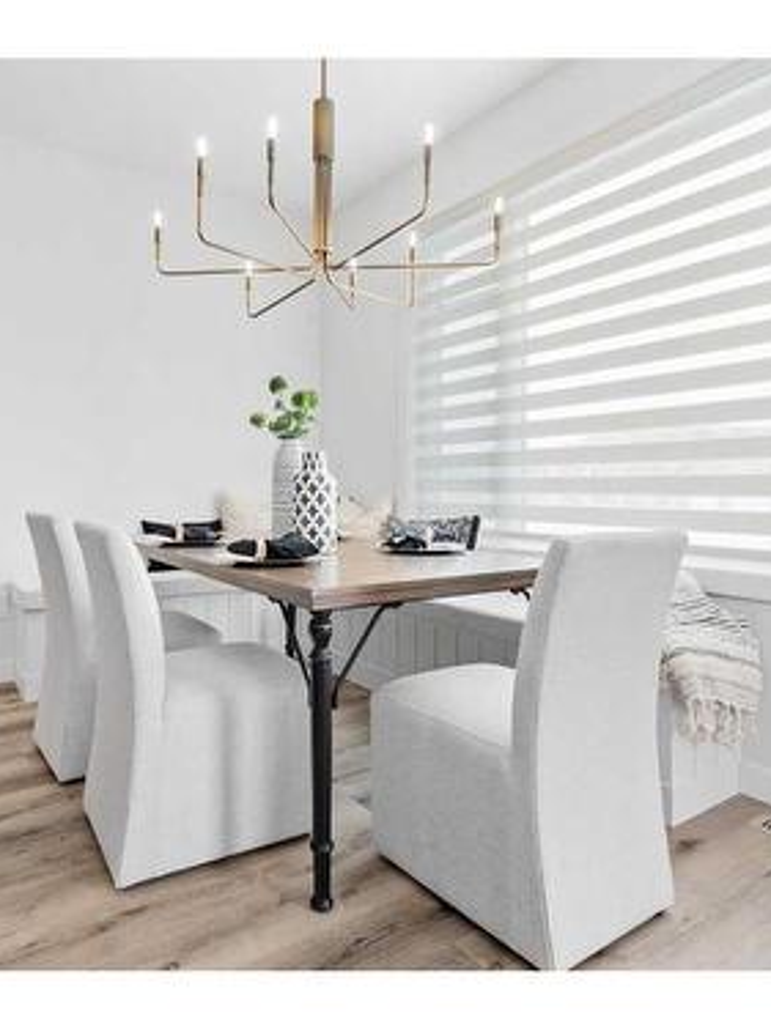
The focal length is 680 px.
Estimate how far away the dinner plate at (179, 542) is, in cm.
229.5
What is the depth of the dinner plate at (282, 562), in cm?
170.6
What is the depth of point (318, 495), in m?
1.983
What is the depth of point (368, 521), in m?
3.201
